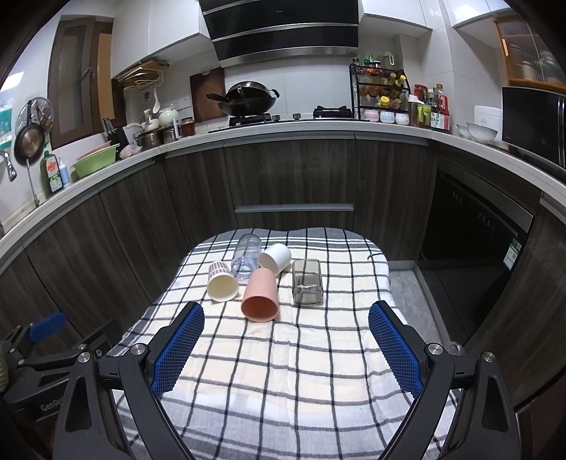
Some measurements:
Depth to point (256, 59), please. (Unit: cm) 103.3 cm.
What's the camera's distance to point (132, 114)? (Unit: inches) 46.6 in.
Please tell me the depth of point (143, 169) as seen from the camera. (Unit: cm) 85.0 cm.
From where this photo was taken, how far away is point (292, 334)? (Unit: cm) 39.7 cm.
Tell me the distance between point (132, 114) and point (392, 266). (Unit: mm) 2189 mm.
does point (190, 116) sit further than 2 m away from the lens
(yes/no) No.
